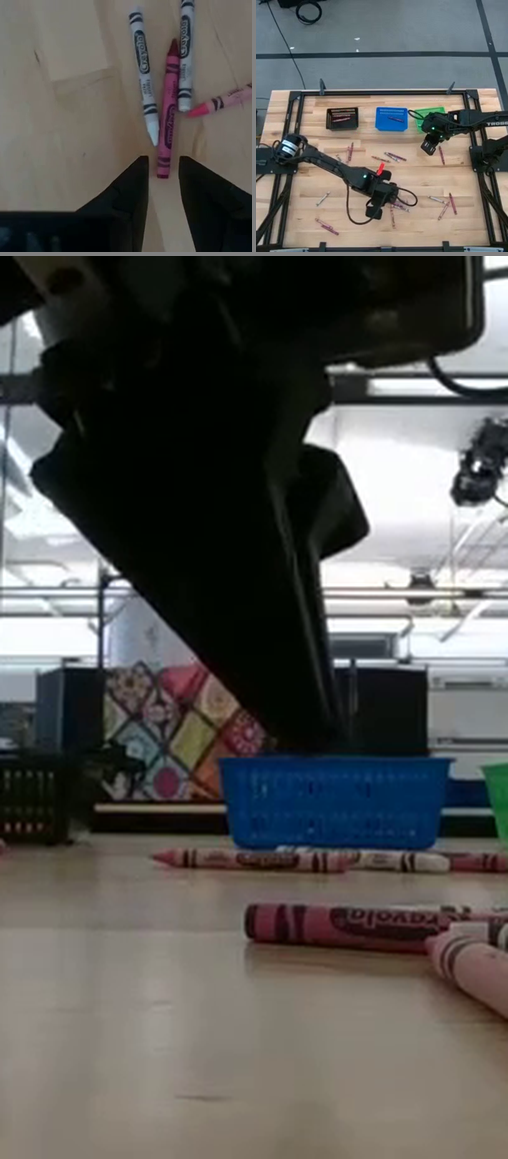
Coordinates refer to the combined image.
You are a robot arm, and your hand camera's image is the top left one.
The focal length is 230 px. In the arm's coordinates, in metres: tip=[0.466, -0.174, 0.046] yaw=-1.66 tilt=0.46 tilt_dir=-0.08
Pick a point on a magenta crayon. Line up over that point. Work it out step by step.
Magenta crayon: pixel (166, 112)
Going straight down, the gripper lands at: (163, 163)
Offset right in the picture ≈ 0.002 m
Offset up in the picture ≈ 0.033 m
Picture right, in the arm's axes = (cos(yaw), sin(yaw)) = (cos(-1.66), sin(-1.66)) = (-0.089, -0.996)
Picture up, in the arm's axes = (-sin(yaw), cos(yaw)) = (0.996, -0.089)
Move = offset right × picture right + offset up × picture up = 0.002 × (-0.089, -0.996) + 0.033 × (0.996, -0.089) = (0.033, -0.005) m
New position = tip + move = (0.466, -0.174) + (0.033, -0.005) = (0.499, -0.179) m
Distance to move = √(0.033² + (-0.005)²) = 0.033 m
Lined up before the move (within 0.02 m)? 0.033 ≥ 0.02, so no
